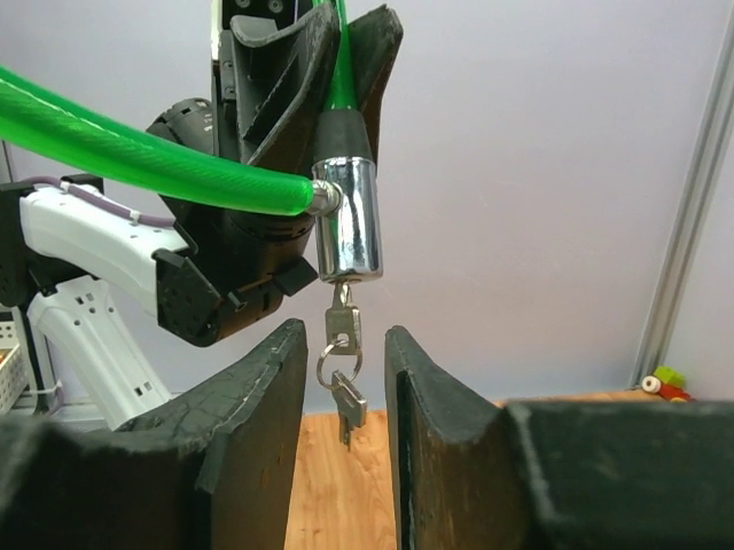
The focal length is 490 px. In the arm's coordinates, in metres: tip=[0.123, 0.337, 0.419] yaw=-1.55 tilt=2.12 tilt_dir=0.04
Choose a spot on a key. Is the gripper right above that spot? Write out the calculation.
Key: pixel (350, 401)
Going straight down, the gripper lands at: (344, 337)
Gap right in the picture ≈ 0.002 m
Gap up in the picture ≈ 0.013 m, after correcting for the viewing angle (in raw pixels, the point is below the landing spot)
Picture right, in the arm's axes = (cos(yaw), sin(yaw)) = (cos(-1.55), sin(-1.55)) = (0.021, -1.000)
Picture up, in the arm's axes = (-sin(yaw), cos(yaw)) = (1.000, 0.021)
Move = gap right × picture right + gap up × picture up = 0.002 × (0.021, -1.000) + 0.013 × (1.000, 0.021) = (0.013, -0.002) m
New position = tip + move = (0.123, 0.337) + (0.013, -0.002) = (0.136, 0.335) m
Length of the move = √(0.013² + (-0.002)²) = 0.013 m
Lined up (within 0.02 m)? 0.013 < 0.02, so yes
